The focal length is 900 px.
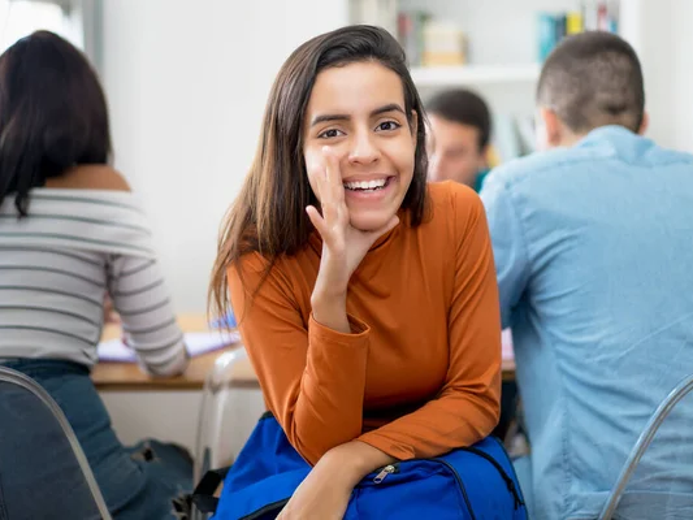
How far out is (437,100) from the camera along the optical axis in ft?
10.2

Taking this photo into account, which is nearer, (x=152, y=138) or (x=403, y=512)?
(x=403, y=512)

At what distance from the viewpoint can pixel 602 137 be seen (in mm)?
1706

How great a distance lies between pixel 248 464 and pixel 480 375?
1.27ft

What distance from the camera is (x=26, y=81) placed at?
1789 mm

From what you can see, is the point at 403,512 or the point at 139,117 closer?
the point at 403,512

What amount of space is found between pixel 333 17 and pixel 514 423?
1871 mm

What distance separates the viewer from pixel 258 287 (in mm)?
1374

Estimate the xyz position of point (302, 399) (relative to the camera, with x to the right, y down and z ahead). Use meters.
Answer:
(-0.06, 0.20, 1.30)

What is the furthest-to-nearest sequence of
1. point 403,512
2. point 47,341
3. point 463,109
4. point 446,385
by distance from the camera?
point 463,109, point 47,341, point 446,385, point 403,512

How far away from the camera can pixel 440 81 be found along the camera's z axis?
3507 millimetres

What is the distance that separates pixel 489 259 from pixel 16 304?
88cm

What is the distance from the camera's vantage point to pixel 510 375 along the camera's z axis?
1.87 metres

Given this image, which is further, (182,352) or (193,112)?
(193,112)

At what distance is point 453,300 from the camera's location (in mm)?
1440

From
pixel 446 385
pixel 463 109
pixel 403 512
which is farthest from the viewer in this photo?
pixel 463 109

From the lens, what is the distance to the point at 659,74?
3315 mm

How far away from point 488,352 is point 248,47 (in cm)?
241

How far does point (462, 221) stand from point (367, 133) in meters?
0.24

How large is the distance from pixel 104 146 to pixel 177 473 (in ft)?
2.43

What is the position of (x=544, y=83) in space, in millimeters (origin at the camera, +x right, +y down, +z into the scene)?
(431, -385, 1972)

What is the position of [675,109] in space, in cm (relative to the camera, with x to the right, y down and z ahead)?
(122, -56, 334)

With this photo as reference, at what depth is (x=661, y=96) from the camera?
3.35 m
